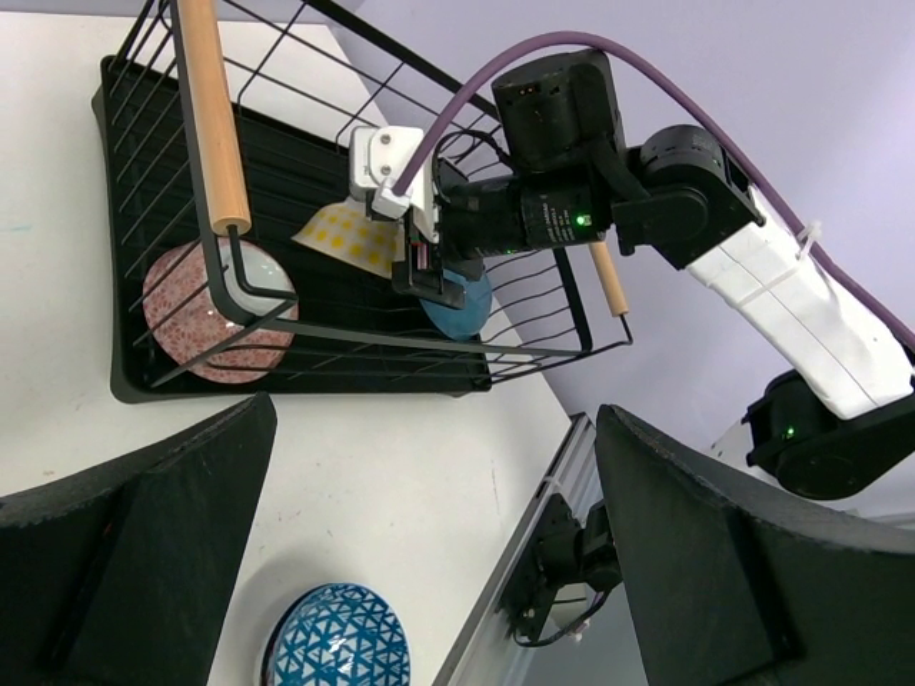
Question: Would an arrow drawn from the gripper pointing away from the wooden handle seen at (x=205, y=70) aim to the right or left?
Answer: right

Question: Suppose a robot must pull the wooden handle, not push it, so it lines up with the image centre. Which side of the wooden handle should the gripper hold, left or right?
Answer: right

